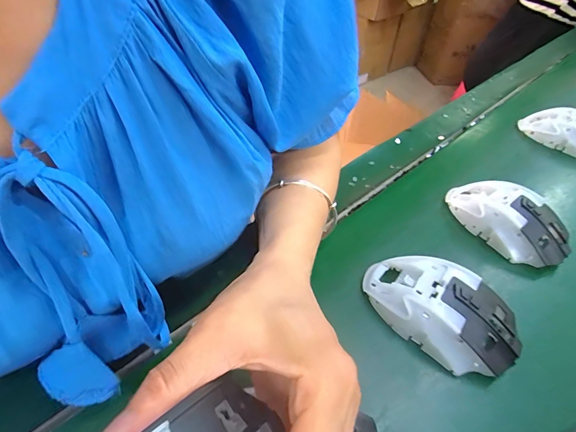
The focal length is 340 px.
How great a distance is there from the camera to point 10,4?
0.397 feet

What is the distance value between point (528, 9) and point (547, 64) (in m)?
0.408

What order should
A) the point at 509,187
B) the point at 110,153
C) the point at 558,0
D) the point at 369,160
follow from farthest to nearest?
the point at 558,0 → the point at 369,160 → the point at 509,187 → the point at 110,153

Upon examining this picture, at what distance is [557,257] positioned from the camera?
285 millimetres

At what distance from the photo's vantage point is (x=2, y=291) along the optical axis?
0.159 metres

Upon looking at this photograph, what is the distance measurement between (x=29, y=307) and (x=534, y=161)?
53.1cm

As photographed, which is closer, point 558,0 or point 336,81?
point 336,81

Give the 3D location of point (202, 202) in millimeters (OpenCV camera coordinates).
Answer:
(-49, -8, 198)

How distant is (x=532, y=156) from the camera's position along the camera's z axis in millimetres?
434

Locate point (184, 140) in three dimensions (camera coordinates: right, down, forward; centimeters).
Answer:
(-5.2, -3.9, 17.6)

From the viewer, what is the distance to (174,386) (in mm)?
124

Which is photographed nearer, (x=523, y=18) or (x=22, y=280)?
(x=22, y=280)

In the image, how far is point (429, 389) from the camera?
22.5cm

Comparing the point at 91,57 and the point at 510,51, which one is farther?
the point at 510,51

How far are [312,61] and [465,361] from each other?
224 millimetres

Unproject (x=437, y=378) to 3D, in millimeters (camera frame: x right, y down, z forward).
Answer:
(105, 114, 232)

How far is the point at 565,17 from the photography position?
0.833 meters

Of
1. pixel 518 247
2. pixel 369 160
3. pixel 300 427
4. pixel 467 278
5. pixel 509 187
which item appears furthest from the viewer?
pixel 369 160

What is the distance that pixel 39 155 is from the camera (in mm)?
138

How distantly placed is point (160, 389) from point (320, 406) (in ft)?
0.193

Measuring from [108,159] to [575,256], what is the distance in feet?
1.283

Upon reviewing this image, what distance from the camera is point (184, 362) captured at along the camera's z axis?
131 millimetres

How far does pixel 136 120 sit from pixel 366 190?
0.255 metres
